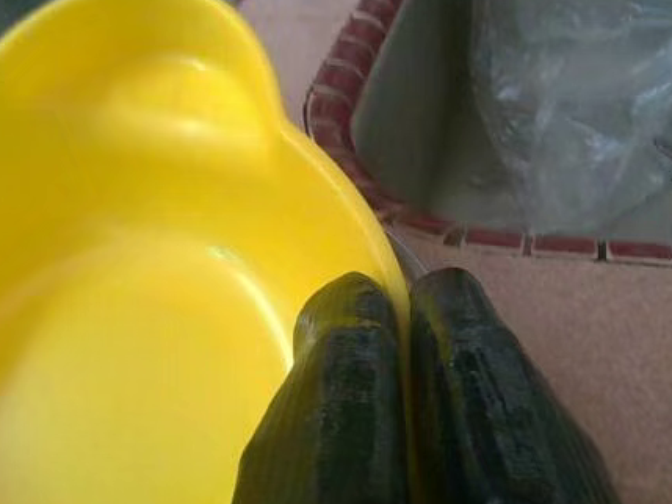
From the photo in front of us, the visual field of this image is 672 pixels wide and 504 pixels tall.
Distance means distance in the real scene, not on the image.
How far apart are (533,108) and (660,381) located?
27.3 cm

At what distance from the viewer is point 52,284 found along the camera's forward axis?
14.5cm

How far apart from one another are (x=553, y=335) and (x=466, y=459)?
0.100m

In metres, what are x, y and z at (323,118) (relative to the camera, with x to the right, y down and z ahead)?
(-0.005, -0.050, 0.239)

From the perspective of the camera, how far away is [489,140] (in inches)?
16.04

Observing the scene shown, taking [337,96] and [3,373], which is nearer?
[3,373]

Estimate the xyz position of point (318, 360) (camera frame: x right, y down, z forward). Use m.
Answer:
(-0.002, 0.012, 0.070)

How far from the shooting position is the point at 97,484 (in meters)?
0.129

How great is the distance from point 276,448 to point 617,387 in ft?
0.343

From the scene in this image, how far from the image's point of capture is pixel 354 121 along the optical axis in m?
0.254

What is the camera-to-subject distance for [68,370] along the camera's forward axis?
0.139 meters

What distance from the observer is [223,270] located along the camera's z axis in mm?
145

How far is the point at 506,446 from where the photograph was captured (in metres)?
0.059

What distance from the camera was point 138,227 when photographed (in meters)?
0.147

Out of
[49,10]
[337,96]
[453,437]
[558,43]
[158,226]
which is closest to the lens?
[453,437]

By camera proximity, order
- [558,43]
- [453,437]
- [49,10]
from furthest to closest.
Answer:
[558,43] → [49,10] → [453,437]

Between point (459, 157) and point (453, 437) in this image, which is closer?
point (453, 437)

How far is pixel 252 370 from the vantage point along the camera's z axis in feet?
0.442

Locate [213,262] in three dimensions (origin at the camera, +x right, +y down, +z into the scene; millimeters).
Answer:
(-28, 2, 146)

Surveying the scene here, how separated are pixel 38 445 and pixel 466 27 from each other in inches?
13.08

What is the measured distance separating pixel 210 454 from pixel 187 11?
8.8 centimetres

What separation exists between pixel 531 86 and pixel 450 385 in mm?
351

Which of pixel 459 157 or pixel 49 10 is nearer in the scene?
pixel 49 10
